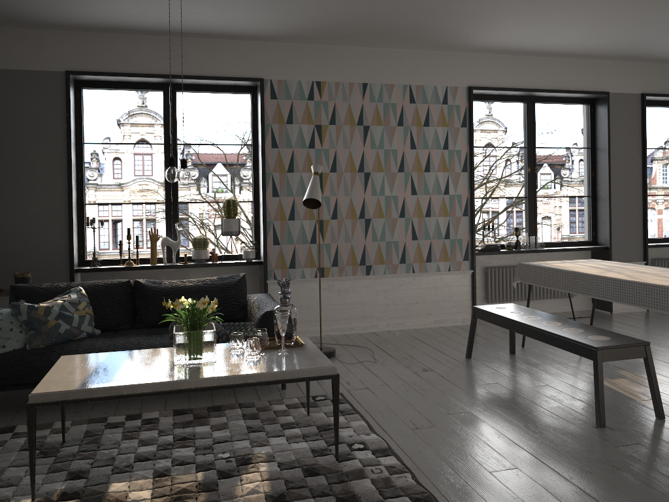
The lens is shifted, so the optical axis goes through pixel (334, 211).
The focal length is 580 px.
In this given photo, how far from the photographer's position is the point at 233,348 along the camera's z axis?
337cm

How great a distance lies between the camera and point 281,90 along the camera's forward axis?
587cm

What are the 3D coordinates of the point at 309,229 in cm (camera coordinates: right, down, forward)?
(-26, 18, 594)

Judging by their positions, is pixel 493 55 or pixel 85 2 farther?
pixel 493 55

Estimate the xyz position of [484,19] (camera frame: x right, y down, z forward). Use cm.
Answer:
(136, -174, 526)

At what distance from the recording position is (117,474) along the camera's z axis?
2869mm

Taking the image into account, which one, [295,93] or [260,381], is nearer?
[260,381]

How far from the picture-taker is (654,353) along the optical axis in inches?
197

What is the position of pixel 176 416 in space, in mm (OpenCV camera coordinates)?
(-1001, 1296, 3654)

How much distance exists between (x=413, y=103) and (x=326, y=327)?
8.37 ft

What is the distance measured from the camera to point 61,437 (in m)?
3.34

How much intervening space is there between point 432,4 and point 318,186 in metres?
1.79

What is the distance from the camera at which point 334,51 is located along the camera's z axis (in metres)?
6.00

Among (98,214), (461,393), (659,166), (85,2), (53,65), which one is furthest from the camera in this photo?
(659,166)

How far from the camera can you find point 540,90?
6.59 m

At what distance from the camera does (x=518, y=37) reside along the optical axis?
230 inches

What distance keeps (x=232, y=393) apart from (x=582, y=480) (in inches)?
92.9

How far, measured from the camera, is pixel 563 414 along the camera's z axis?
3.61 meters

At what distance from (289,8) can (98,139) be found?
107ft

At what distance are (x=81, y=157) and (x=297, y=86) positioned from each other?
2.22 meters

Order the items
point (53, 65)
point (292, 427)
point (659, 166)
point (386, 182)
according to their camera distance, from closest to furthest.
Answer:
point (292, 427)
point (53, 65)
point (386, 182)
point (659, 166)

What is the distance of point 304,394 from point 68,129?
10.7 ft

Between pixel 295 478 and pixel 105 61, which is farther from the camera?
pixel 105 61
